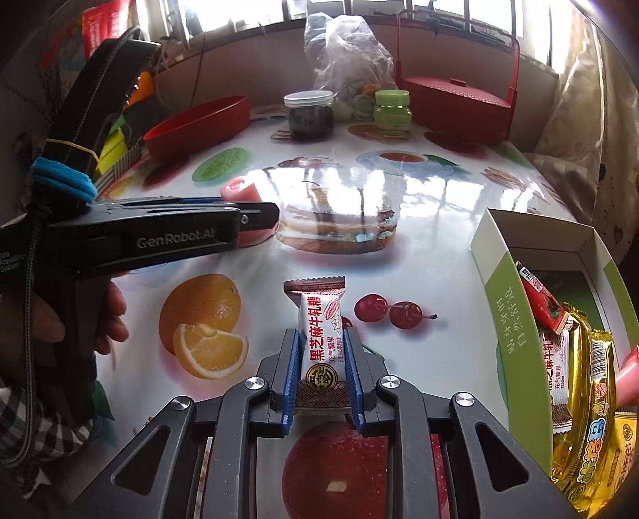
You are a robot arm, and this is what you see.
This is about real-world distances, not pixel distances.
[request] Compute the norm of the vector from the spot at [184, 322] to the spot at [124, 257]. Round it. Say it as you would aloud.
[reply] nine centimetres
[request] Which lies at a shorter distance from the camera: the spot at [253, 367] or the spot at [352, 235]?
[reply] the spot at [253, 367]
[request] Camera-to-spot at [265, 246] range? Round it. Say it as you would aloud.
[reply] eighteen centimetres
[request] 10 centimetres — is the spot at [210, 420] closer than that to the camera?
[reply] yes
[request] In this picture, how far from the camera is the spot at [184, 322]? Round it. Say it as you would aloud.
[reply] fifteen centimetres
